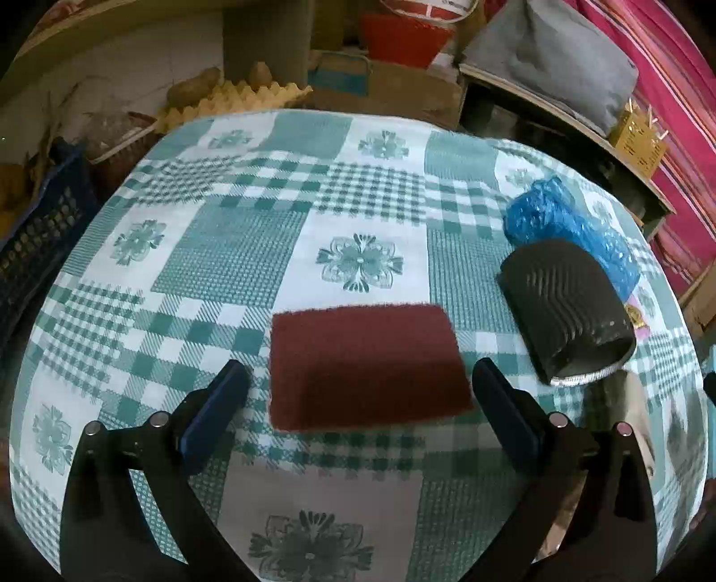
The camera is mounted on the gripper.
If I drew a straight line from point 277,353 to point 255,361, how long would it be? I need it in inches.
0.5in

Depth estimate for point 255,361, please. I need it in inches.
4.5in

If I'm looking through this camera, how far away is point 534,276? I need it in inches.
5.0in

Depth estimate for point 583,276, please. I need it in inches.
4.4in

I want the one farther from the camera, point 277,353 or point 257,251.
point 257,251

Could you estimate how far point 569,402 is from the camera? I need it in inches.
4.5in

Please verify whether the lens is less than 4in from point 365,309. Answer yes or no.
no

